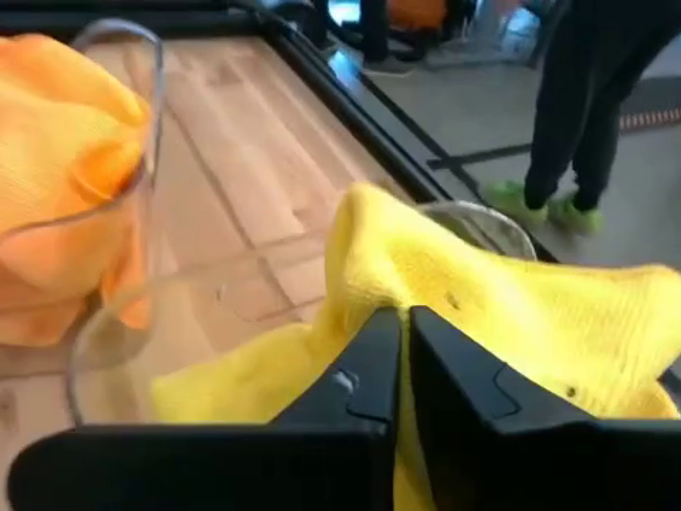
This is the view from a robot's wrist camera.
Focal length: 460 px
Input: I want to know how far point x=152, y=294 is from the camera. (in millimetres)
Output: The camera is 272 millimetres from point x=152, y=294.
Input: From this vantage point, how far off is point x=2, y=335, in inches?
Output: Estimated at 9.0 inches.
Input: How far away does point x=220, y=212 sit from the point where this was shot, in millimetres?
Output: Looks like 331 millimetres.
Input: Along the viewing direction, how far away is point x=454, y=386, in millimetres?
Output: It's 71 millimetres away.
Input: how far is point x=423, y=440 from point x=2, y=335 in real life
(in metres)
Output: Straight line: 0.224 metres.
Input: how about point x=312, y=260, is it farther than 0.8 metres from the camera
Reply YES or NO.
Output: NO
